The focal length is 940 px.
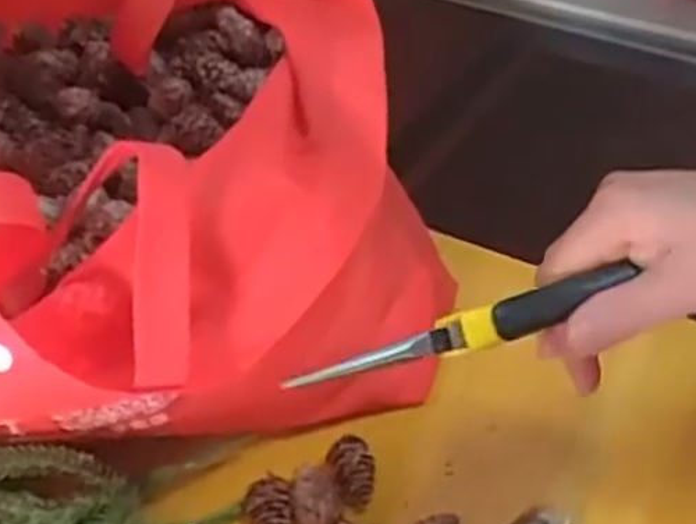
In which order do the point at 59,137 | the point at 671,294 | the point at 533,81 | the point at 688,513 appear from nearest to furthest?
the point at 671,294 → the point at 688,513 → the point at 59,137 → the point at 533,81

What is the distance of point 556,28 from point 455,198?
1.243ft

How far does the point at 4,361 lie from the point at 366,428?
0.669ft

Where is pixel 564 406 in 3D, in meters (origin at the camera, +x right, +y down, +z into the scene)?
(0.116, 0.077, 0.500)

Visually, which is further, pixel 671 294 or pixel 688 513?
pixel 688 513

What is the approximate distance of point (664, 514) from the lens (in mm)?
465

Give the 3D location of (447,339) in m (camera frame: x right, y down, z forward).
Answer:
(0.037, 0.029, 0.352)

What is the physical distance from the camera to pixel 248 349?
0.427 m

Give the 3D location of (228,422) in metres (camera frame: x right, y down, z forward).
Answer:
(-0.059, 0.081, 0.491)

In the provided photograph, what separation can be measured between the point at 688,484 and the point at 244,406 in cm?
22.7

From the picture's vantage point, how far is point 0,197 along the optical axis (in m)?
0.377

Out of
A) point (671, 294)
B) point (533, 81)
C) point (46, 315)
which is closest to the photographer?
point (671, 294)

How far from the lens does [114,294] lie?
15.90 inches

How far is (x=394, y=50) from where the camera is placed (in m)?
0.930

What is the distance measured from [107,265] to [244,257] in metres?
0.058

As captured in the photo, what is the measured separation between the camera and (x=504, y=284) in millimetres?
616

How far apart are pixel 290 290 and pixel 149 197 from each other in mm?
81

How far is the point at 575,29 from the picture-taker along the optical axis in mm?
742

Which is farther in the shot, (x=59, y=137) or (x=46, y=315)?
(x=59, y=137)

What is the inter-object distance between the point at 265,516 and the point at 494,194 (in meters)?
0.679

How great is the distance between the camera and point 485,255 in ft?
2.008

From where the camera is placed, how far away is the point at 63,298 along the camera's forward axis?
40.3cm

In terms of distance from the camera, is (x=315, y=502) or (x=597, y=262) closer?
(x=597, y=262)
